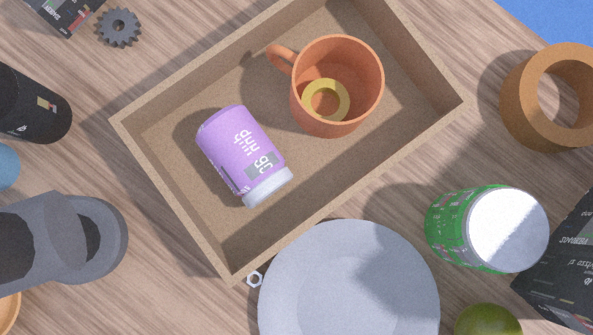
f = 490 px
pixel (78, 118) range from camera: 0.544 m.
camera-to-jar at pixel (242, 154) distance: 0.481 m.
viewer distance to the gear at pixel (117, 20): 0.546 m.
closer one (pixel (267, 30), pixel (486, 220)): Pixel (486, 220).
distance camera to the mug at pixel (339, 66): 0.556 m.
